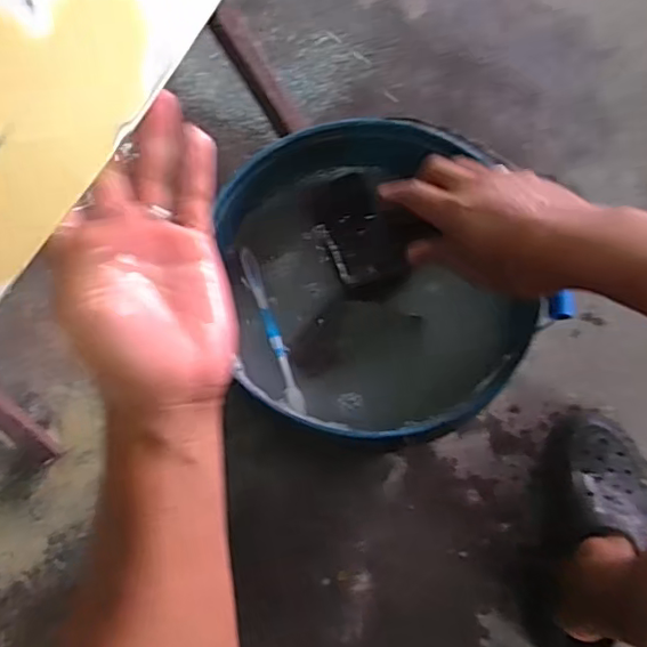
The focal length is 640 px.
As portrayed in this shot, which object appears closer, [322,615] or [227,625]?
[227,625]

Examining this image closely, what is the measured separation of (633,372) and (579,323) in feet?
0.31

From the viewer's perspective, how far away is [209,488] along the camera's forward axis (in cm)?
34.0

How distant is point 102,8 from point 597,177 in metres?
0.97

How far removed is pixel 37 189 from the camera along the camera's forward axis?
250 millimetres

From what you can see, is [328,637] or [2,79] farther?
[328,637]

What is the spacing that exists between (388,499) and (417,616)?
0.469 ft

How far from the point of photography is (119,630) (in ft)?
1.01

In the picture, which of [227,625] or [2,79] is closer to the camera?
[2,79]

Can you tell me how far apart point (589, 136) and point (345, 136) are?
1.933 feet

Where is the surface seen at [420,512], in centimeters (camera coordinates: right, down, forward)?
(12.1, 24.3, 83.2)

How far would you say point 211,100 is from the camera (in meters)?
0.97

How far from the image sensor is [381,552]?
2.674 feet

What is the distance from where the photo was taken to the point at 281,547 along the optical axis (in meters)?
0.79

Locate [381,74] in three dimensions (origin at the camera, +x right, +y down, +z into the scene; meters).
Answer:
(0.087, -0.387, 1.019)

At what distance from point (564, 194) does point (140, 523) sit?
35.2 cm

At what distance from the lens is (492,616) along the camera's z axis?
2.631ft

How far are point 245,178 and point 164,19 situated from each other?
348 millimetres

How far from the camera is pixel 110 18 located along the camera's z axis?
239 mm

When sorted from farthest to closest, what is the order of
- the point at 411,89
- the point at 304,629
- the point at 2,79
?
the point at 411,89, the point at 304,629, the point at 2,79

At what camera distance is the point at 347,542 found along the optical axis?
2.656 feet

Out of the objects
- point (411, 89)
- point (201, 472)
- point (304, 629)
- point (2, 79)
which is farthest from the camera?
point (411, 89)

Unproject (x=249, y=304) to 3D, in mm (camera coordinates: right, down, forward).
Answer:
(-77, -19, 649)
